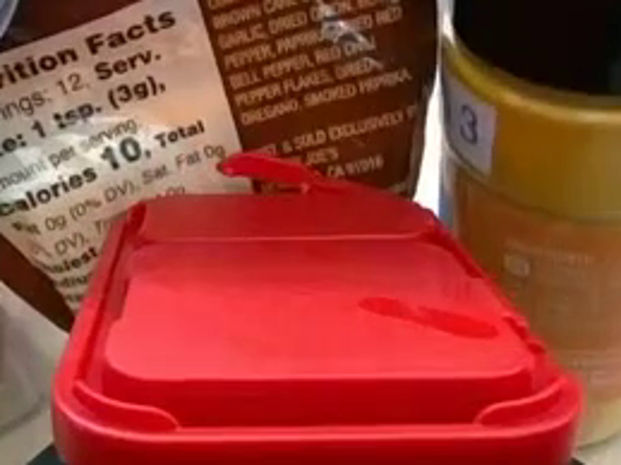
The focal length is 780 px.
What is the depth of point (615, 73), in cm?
9.8
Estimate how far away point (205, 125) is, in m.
0.102
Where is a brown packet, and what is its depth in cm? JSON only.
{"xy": [219, 32], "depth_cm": 9.6}
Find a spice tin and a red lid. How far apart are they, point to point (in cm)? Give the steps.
Spice tin: at (315, 403), depth ~ 6.3 cm
Red lid: at (305, 355), depth ~ 6.6 cm
Gap across the image ~ 0.4 cm
Depth gap = 6.6 - 6.3 = 0.3 cm
Straight-line distance = sqrt(gap across the image**2 + depth gap**2) = sqrt(0.4**2 + 0.3**2) = 0.5 cm
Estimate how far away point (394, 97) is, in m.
0.102
